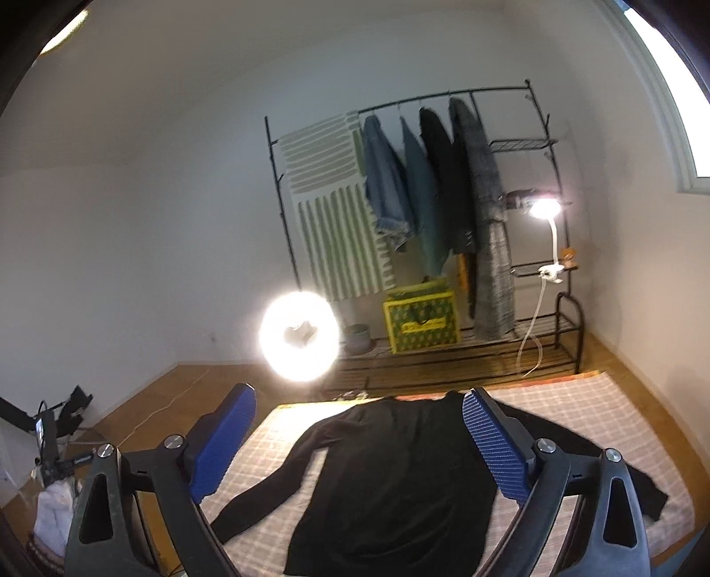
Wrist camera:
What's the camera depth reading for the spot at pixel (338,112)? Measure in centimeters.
Approximately 118 cm.

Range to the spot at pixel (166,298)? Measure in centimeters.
Estimated at 215 cm.

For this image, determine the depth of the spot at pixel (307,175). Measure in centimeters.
Close to 126 cm.

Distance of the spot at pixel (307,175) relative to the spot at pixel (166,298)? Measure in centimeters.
Best guess: 186 cm.

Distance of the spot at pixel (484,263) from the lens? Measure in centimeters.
Depth: 104 cm.

